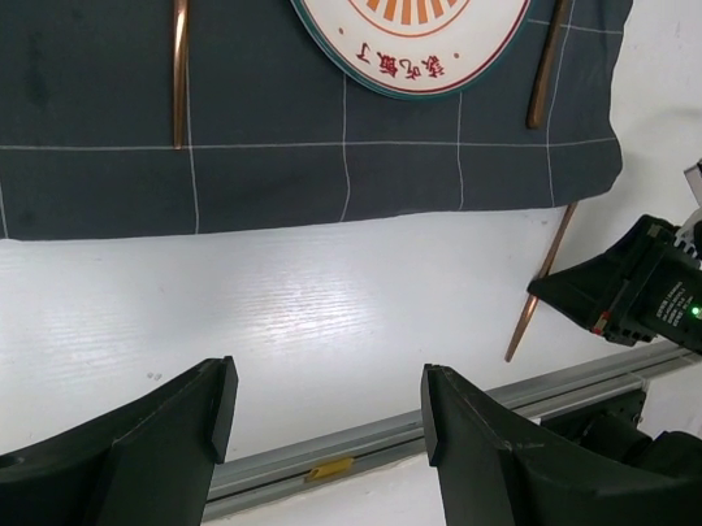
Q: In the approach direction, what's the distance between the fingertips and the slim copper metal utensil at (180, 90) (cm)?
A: Close to 19cm.
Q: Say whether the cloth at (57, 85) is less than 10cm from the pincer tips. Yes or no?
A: No
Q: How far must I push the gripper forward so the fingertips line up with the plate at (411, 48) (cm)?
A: 26cm forward.
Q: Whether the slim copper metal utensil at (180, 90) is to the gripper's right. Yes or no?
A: No
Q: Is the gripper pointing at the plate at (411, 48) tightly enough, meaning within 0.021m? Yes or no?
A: No
